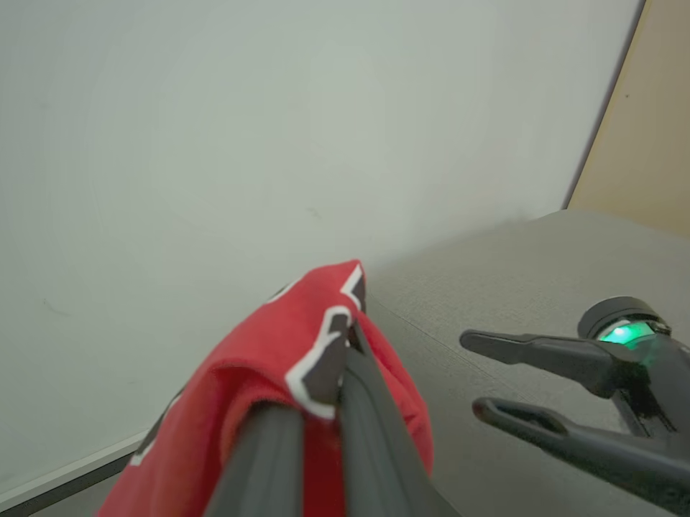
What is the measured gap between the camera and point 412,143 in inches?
30.60

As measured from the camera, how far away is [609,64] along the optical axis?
1.372 meters

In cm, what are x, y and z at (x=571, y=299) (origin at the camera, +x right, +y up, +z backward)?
(38.7, -7.2, -63.1)

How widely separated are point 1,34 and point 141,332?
1.292 ft

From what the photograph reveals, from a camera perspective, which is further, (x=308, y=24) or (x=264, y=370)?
(x=308, y=24)

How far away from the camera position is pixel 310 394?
2.63 inches

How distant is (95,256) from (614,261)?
97.1 centimetres

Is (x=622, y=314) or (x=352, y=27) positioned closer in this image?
(x=622, y=314)

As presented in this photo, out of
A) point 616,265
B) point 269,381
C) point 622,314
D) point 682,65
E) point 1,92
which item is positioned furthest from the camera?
point 682,65

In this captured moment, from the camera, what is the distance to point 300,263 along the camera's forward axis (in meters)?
0.684

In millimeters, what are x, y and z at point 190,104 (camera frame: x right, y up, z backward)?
(-202, 202, -445)

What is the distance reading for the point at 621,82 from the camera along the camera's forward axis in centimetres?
133.0

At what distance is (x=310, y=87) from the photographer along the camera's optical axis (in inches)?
22.00

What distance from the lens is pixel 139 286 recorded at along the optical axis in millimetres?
481

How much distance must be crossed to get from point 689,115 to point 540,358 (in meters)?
1.499

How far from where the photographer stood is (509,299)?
0.615m

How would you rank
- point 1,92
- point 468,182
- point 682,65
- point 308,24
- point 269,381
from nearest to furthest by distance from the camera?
1. point 269,381
2. point 1,92
3. point 308,24
4. point 468,182
5. point 682,65

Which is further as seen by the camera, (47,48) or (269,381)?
(47,48)

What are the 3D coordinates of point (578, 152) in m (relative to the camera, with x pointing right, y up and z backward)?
(0.944, 0.429, -1.510)

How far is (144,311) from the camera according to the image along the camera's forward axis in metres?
0.498

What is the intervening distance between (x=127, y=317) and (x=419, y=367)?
0.447 metres

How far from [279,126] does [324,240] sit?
24.3 centimetres

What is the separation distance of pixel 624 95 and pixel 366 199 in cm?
120.0
